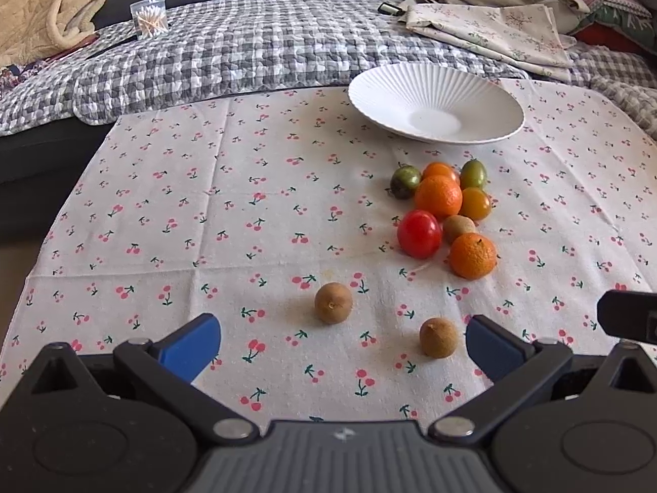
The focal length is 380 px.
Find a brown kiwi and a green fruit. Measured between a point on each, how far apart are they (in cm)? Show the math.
Brown kiwi: pixel (332, 300), depth ≈ 25.1 cm
Green fruit: pixel (405, 179), depth ≈ 33.7 cm
Gap across the image ≈ 11.3 cm
Depth gap = 33.7 - 25.1 = 8.6 cm
Distance = √(gap across the image² + depth gap²) = √(11.3² + 8.6²) = 14.2 cm
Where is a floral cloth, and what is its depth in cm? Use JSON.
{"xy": [521, 36], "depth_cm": 59.6}
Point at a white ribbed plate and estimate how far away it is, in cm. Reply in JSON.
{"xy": [425, 102], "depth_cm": 47.4}
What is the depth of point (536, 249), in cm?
30.1
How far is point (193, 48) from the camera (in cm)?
50.6
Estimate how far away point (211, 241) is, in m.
0.314
